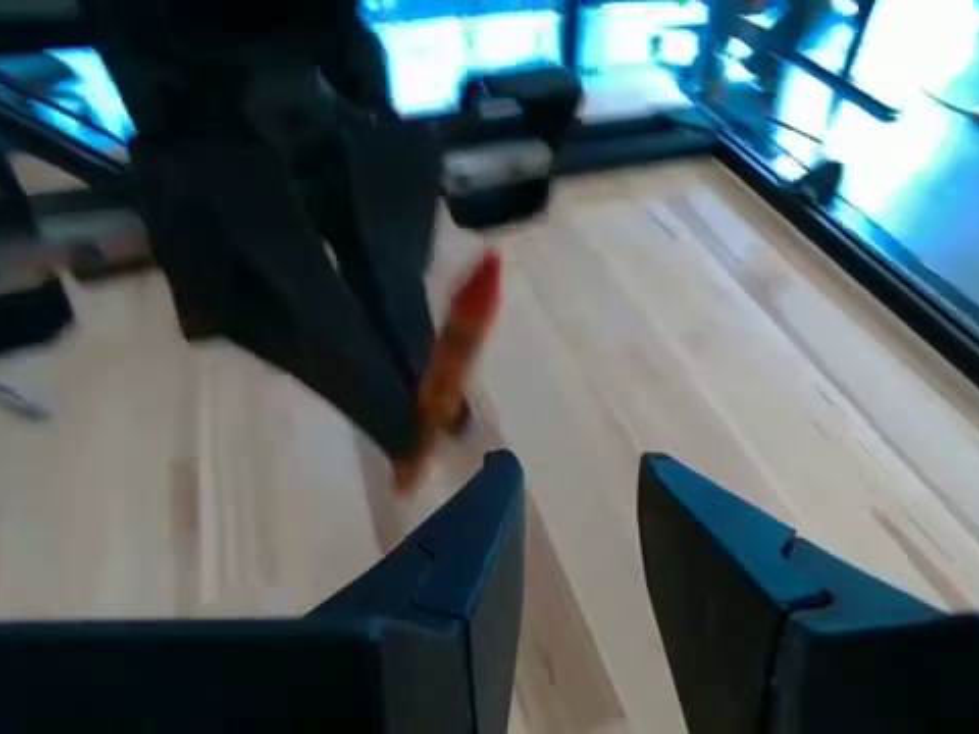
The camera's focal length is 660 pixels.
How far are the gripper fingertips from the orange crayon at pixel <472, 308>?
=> 3.7 cm
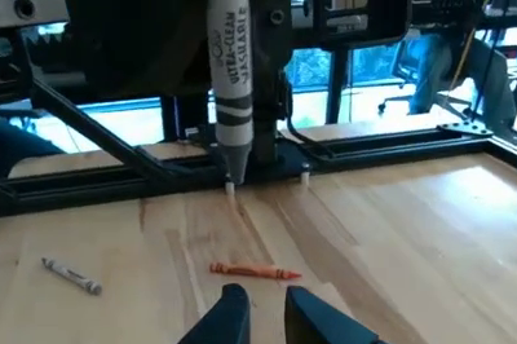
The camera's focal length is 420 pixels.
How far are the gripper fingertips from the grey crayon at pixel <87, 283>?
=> 33.6 cm
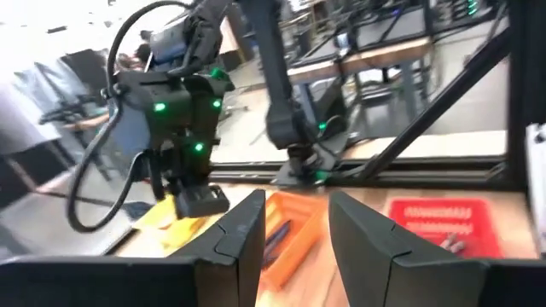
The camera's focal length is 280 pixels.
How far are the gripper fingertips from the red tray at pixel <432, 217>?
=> 34.0 cm
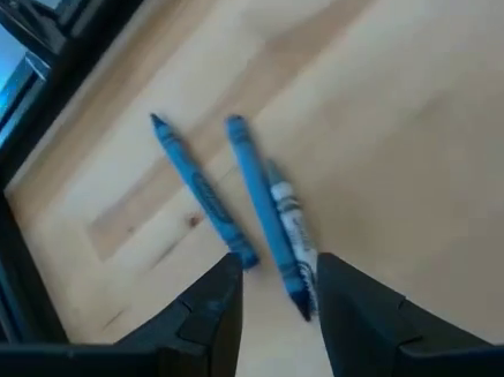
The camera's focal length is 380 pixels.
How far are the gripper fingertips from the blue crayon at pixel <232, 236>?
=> 5.7 cm
